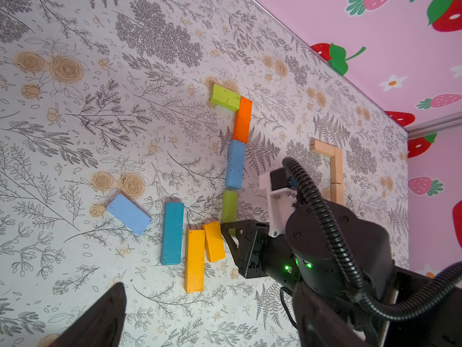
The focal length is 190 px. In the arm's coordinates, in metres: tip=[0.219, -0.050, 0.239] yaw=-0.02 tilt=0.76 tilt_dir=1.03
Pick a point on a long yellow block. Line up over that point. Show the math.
Long yellow block: at (194, 261)
Where the gripper would land: (148, 239)
Gap right in the picture: about 0.072 m
Gap up in the picture: about -0.034 m
Picture right, in the arm's axes = (cos(yaw), sin(yaw)) = (cos(-0.02), sin(-0.02)) = (1.000, -0.020)
Picture up, in the arm's axes = (-sin(yaw), cos(yaw)) = (0.020, 1.000)
Move = gap right * picture right + gap up * picture up = 0.072 * (1.000, -0.020) + (-0.034) * (0.020, 1.000) = (0.071, -0.035) m
New position = tip + move = (0.219, -0.050) + (0.071, -0.035) = (0.290, -0.085) m
Distance to move = sqrt(0.071^2 + (-0.035)^2) = 0.079 m
Lined up before moving (within 0.02 m)? 0.079 >= 0.02, so no
